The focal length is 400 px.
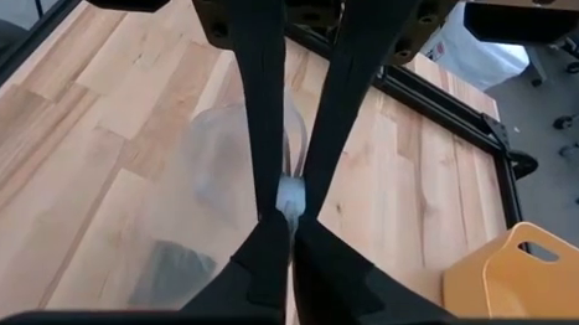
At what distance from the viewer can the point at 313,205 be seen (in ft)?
0.37

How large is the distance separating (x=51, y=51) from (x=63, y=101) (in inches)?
2.71

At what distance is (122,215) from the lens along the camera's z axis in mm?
377

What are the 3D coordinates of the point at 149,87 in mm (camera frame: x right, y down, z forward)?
(-169, -90, 467)

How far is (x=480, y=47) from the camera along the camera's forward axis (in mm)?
1795

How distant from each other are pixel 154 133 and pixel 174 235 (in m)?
0.12

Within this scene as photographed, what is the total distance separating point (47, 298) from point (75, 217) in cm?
7.3

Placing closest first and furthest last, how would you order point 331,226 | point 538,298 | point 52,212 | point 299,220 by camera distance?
point 299,220 < point 52,212 < point 331,226 < point 538,298

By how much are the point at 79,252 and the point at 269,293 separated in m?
0.34

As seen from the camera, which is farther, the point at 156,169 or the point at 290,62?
the point at 290,62

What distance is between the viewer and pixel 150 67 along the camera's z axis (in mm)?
483

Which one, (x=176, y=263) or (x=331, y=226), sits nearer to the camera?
(x=176, y=263)

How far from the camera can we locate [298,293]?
0.308 feet

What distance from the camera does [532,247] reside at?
20.84 inches

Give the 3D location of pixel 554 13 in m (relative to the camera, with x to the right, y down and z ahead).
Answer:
(0.089, -0.051, 0.143)

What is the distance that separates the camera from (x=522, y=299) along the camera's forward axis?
586 millimetres

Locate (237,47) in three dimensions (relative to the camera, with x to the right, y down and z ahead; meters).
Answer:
(-0.015, -0.033, 0.114)

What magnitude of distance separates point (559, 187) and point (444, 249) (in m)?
2.55

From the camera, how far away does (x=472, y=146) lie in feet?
2.50

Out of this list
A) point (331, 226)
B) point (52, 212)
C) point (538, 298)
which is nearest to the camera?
point (52, 212)

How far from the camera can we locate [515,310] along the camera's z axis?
22.89 inches

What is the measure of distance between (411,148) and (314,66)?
204 millimetres

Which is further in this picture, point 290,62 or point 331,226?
point 290,62
